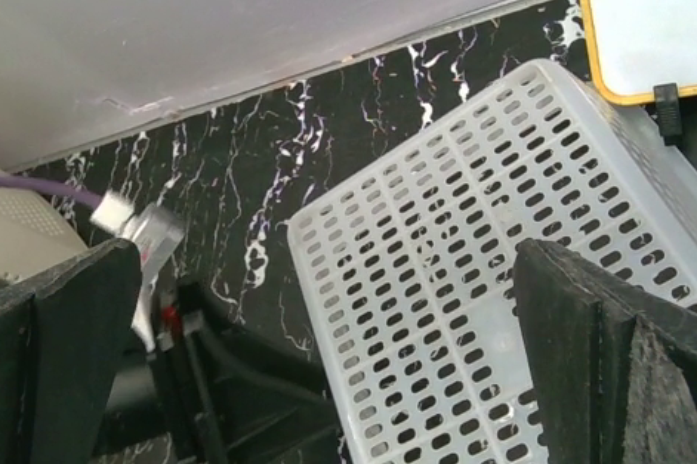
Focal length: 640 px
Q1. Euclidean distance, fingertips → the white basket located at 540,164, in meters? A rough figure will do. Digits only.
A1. 0.21

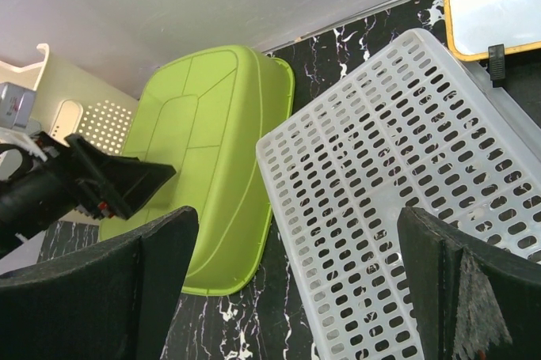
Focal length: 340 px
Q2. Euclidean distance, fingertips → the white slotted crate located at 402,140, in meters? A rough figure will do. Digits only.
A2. 0.14

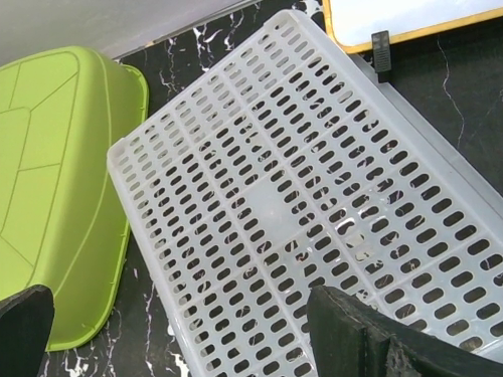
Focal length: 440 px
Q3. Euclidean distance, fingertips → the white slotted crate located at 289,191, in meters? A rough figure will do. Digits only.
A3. 0.15

